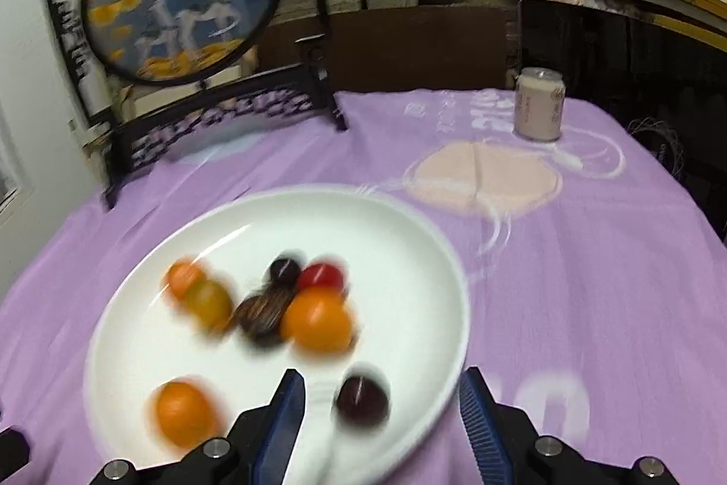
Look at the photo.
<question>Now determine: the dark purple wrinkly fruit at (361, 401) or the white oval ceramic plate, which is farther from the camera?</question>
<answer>Of the dark purple wrinkly fruit at (361, 401) and the white oval ceramic plate, the one sitting further away is the white oval ceramic plate.</answer>
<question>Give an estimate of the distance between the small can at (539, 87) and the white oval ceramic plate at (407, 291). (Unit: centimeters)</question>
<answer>As the crow flies, the small can at (539, 87) to the white oval ceramic plate at (407, 291) is 32.6 cm.</answer>
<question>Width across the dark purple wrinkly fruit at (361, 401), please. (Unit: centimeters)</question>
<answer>The true width of the dark purple wrinkly fruit at (361, 401) is 2.6 cm.</answer>
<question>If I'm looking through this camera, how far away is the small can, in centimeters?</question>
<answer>The small can appears at a camera distance of 36.9 cm.</answer>
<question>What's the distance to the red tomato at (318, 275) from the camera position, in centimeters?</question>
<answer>The red tomato at (318, 275) has a depth from the camera of 22.5 cm.</answer>
